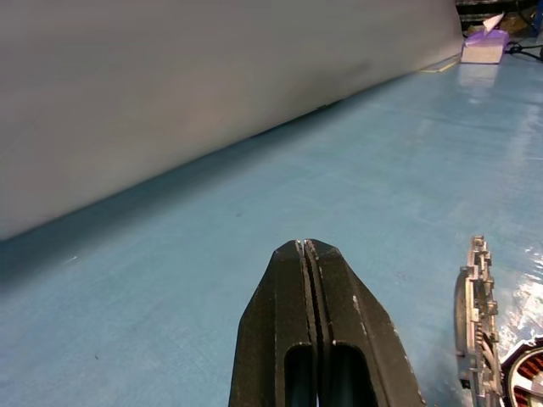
Quick check: how far is the spot at pixel (92, 271) from the spot at pixel (153, 314), in inches?
3.9 inches
Give me the depth of the spot at pixel (273, 279). In inches, please.
3.1 inches
What depth would a depth sensor at the camera report for the spot at pixel (153, 314), in inches?
11.5 inches
How far is the spot at pixel (310, 322) away from the spot at pixel (287, 255), in inches?
0.9 inches
Is the spot at pixel (310, 322) nearer the camera than the spot at pixel (497, 181), or is it the reverse?
the spot at pixel (310, 322)
What is the Euclidean distance between the spot at pixel (534, 164) and the spot at pixel (273, 279), in inches?
20.7 inches
Which is farther out, the spot at pixel (534, 164) or the spot at pixel (287, 255)?
the spot at pixel (534, 164)
distance from camera to the spot at pixel (92, 271), in inches?
13.4 inches
